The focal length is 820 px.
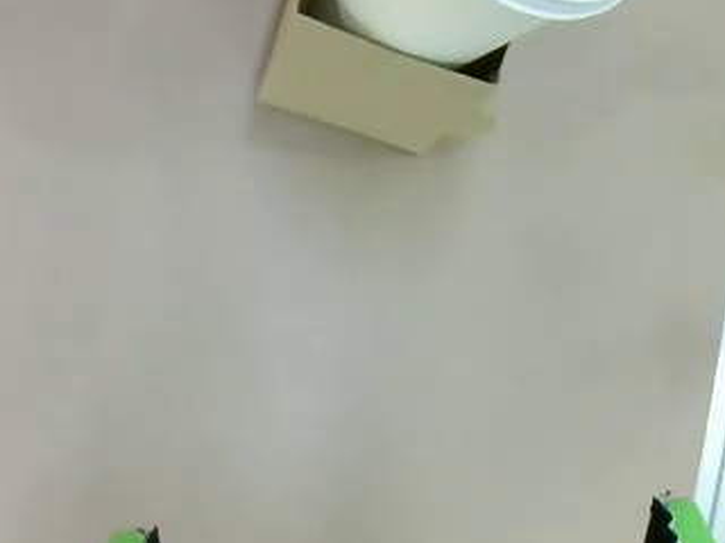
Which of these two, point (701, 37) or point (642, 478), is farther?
point (701, 37)

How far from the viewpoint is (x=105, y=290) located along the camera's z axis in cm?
34.4

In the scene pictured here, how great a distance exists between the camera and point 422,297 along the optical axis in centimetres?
38.2

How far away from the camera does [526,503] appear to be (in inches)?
14.95

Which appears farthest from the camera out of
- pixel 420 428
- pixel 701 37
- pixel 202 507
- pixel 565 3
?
pixel 701 37

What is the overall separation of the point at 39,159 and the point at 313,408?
0.166m

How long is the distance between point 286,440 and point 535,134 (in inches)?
7.78

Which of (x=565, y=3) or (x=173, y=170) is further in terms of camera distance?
(x=173, y=170)

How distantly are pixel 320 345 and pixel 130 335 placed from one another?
8.4cm

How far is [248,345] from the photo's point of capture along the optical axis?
35.7 cm

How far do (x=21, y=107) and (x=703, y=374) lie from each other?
14.57 inches

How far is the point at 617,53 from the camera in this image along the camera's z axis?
43.6 centimetres

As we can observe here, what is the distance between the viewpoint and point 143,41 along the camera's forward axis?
0.366 metres

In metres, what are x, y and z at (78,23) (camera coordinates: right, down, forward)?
(-0.132, -0.118, 0.359)

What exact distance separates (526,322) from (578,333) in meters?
0.030

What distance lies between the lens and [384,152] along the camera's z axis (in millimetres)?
388

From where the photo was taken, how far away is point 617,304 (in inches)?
16.14

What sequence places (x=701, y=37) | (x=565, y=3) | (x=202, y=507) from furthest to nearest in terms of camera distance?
(x=701, y=37), (x=202, y=507), (x=565, y=3)

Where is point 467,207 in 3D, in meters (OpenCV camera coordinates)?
(0.051, -0.032, 0.395)

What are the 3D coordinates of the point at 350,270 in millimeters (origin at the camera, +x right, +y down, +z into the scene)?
(-6, -1, 375)

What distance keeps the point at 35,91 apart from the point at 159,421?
16.0cm

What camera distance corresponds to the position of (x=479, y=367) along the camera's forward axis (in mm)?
384
